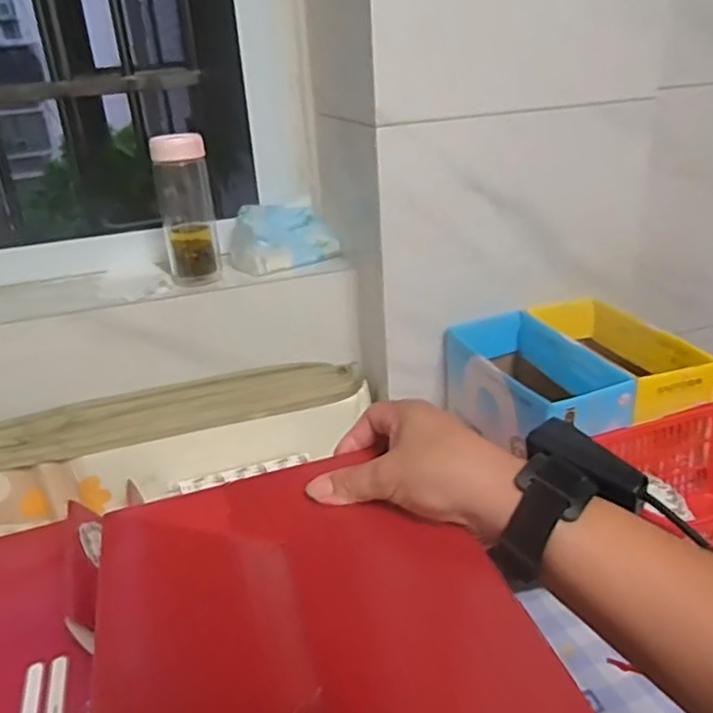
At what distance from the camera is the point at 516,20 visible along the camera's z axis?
28.66 inches

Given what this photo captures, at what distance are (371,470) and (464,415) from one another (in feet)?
1.579

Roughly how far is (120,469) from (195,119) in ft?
2.187

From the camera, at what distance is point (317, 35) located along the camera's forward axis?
86.8 cm

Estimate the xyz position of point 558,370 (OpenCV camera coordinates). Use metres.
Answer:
(0.242, 0.016, 0.793)

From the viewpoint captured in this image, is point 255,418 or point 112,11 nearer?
point 255,418

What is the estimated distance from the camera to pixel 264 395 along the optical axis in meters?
0.842

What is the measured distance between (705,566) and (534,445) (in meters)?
0.115

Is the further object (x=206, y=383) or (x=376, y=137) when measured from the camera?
(x=206, y=383)

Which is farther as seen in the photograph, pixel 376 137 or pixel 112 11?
pixel 112 11

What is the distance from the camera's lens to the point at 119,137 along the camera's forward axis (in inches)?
44.86

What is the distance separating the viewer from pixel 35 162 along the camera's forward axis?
3.605 ft

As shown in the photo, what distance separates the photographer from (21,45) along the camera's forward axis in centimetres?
106.2

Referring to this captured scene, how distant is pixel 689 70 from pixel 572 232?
376 millimetres

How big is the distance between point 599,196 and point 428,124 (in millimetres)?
286

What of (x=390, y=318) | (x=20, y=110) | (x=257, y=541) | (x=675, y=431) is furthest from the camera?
(x=20, y=110)

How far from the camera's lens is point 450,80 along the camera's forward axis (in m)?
0.731

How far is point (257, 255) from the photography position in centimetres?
87.4

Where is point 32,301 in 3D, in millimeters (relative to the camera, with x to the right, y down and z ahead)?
(-413, -70, 845)

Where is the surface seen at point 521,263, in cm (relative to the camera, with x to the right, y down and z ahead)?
(21.9, -12.3, 87.8)

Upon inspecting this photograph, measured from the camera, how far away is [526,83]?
2.513 ft

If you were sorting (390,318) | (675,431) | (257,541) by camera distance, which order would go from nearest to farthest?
(257,541), (675,431), (390,318)

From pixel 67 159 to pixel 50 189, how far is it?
0.190 ft
